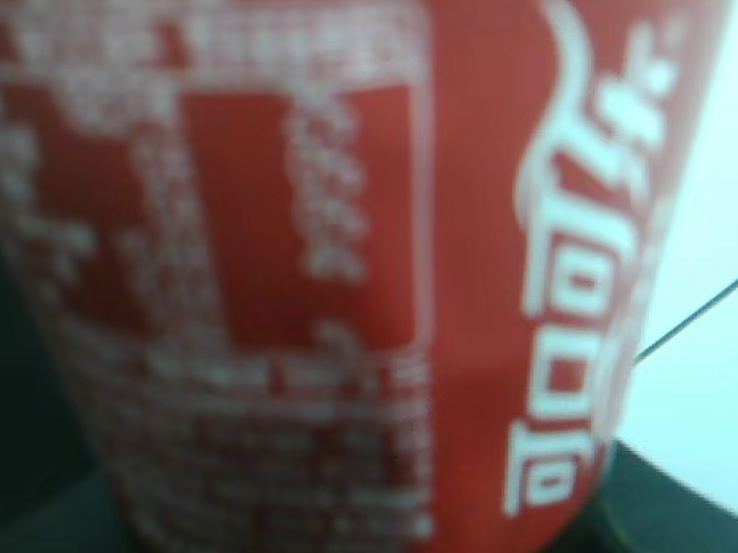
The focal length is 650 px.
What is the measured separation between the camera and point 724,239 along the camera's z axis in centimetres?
28.5

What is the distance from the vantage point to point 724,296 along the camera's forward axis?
29.9 centimetres

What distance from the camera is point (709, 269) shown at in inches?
11.52

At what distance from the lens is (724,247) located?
0.29 meters
